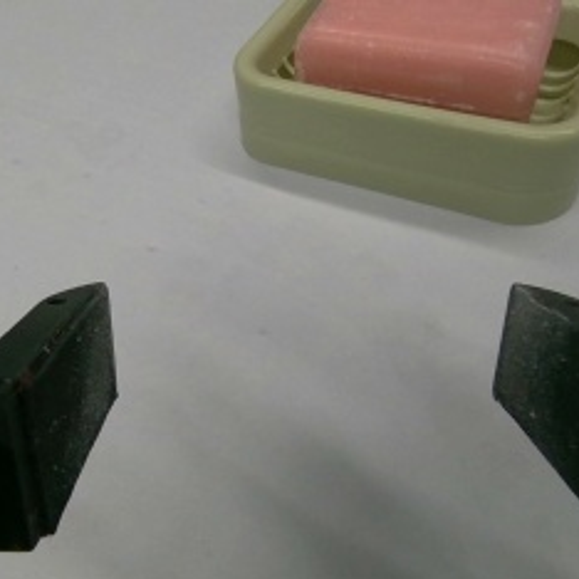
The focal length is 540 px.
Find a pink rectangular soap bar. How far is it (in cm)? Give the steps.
Location: (449, 55)
Opposite edges: (295, 60), (545, 60)
Span in the image = 545 - 295 = 250 px
True span ~ 7.5 cm
Distance from the camera = focal length * true span / span in the image = 540 * 7.5 / 250 = 16.2 cm
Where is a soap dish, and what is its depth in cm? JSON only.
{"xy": [491, 167], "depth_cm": 16.2}
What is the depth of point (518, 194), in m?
0.164
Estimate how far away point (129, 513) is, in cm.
13.6
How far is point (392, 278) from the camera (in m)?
0.168
